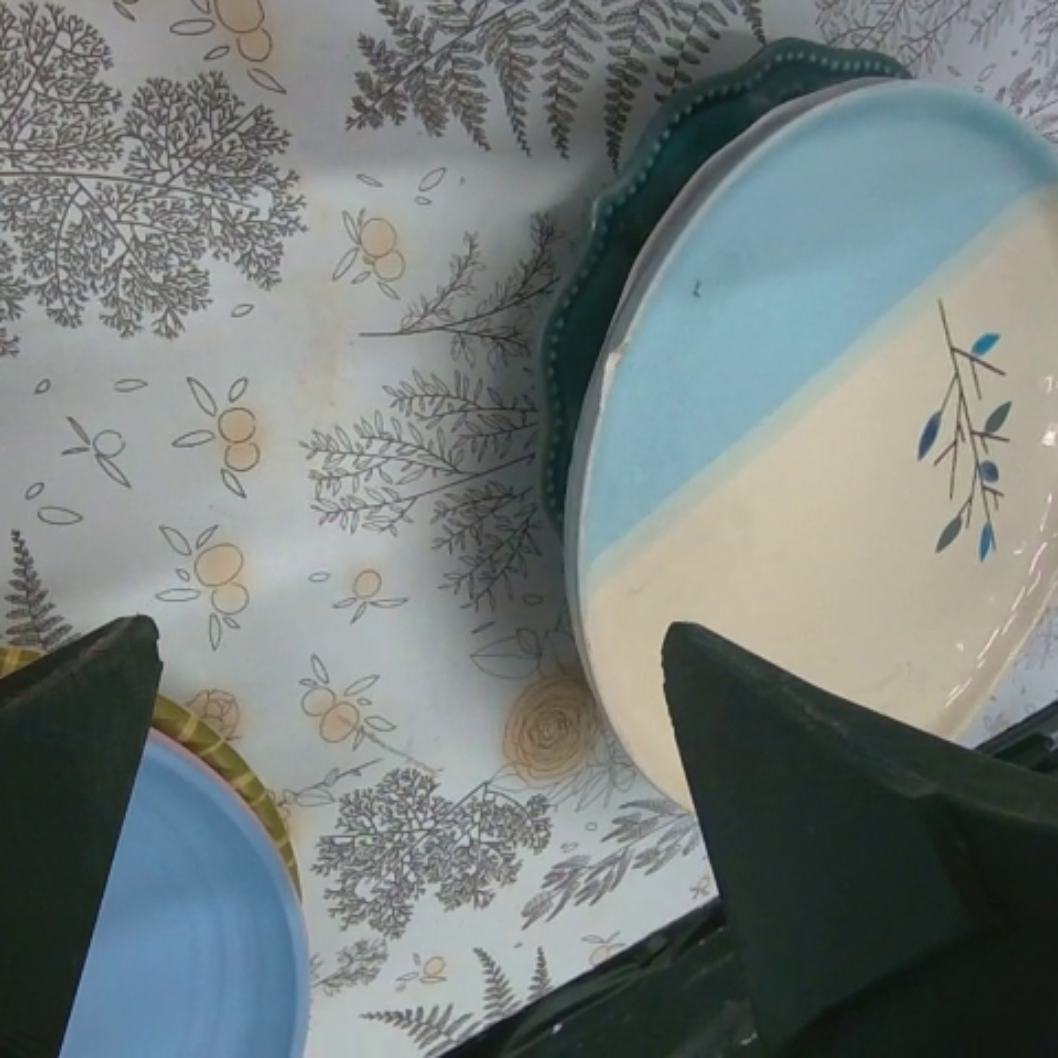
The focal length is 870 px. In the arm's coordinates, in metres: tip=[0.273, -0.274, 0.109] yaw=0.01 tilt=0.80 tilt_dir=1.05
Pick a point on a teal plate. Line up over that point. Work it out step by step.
Teal plate: pixel (715, 109)
Spot straight below the gripper: (254, 542)
Gap right in the image ≈ 0.120 m
Gap up in the image ≈ 0.113 m
Image right, in the arm's axes = (cos(yaw), sin(yaw)) = (cos(0.01), sin(0.01)) = (1.000, 0.010)
Image up, in the arm's axes = (-sin(yaw), cos(yaw)) = (-0.010, 1.000)
Move = gap right × image right + gap up × image up = 0.120 × (1.000, 0.010) + 0.113 × (-0.010, 1.000) = (0.119, 0.114) m
Target = tip + move = (0.273, -0.274) + (0.119, 0.114) = (0.392, -0.160) m
Distance to move = √(0.119² + 0.114²) = 0.165 m
Already lined up (within 0.02 m)? 0.165 ≥ 0.02, so no
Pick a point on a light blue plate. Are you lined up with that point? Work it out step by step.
Light blue plate: pixel (197, 968)
Spot straight below the gripper: (254, 542)
Gap right in the image ≈ -0.027 m
Gap up in the image ≈ -0.102 m
Image right, in the arm's axes = (cos(yaw), sin(yaw)) = (cos(0.01), sin(0.01)) = (1.000, 0.010)
Image up, in the arm's axes = (-sin(yaw), cos(yaw)) = (-0.010, 1.000)
Move = gap right × image right + gap up × image up = -0.027 × (1.000, 0.010) + (-0.102) × (-0.010, 1.000) = (-0.026, -0.102) m
Target = tip + move = (0.273, -0.274) + (-0.026, -0.102) = (0.247, -0.376) m
Distance to move = √((-0.026)² + (-0.102)²) = 0.105 m
Lined up (within 0.02 m)? 0.105 ≥ 0.02, so no
